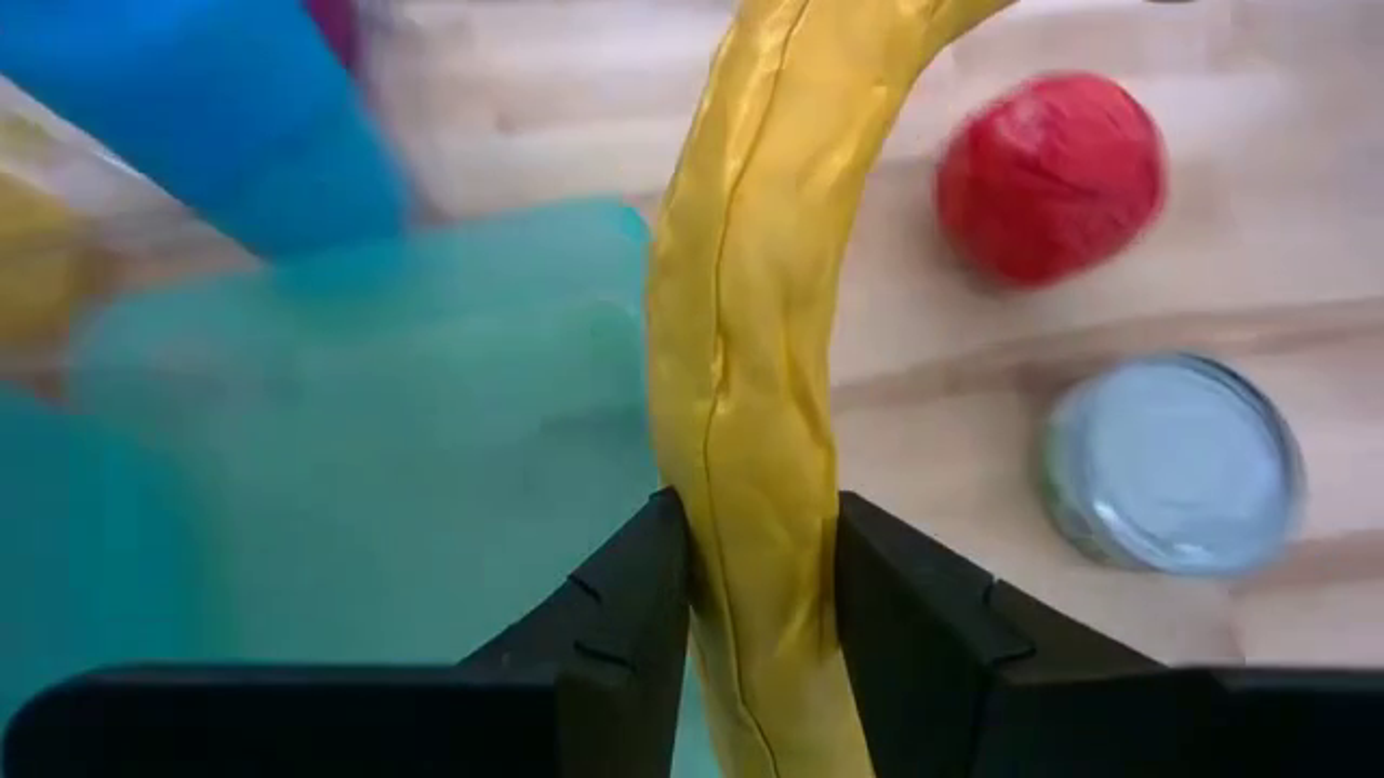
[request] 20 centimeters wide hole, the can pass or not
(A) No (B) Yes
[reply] B
